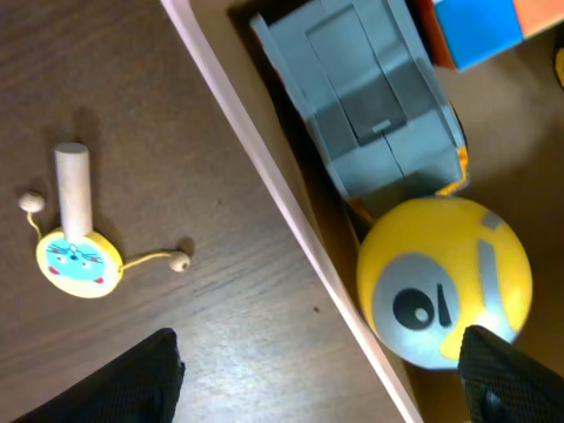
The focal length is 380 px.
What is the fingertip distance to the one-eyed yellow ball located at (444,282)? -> 1.7 inches
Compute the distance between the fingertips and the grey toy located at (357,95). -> 3.3 inches
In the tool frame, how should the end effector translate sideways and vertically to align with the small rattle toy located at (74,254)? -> 6.0 inches to the left and 2.1 inches down
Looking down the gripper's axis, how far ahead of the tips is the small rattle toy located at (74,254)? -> 4.9 inches
